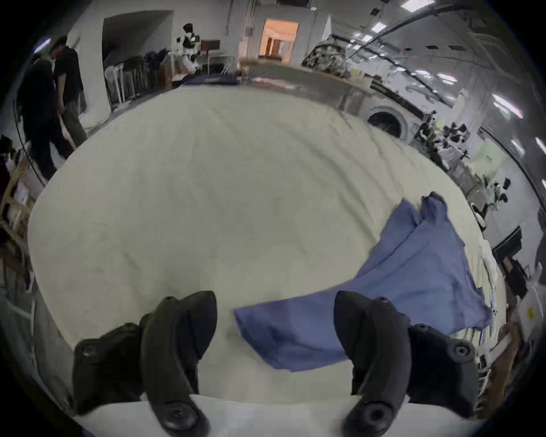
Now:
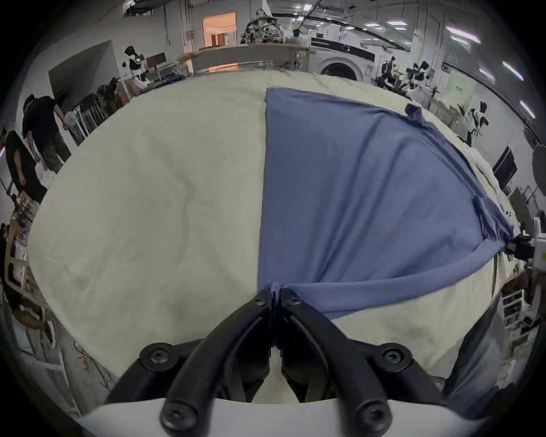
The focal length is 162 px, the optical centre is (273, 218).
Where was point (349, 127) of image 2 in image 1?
[399, 237]
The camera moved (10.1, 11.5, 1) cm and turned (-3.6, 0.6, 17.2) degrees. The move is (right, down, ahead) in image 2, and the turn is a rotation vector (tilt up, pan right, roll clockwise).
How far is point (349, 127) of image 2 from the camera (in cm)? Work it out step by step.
Match in image 1: (399, 237)
Lens distortion: too large to triangulate
Depth ~ 24.6 cm
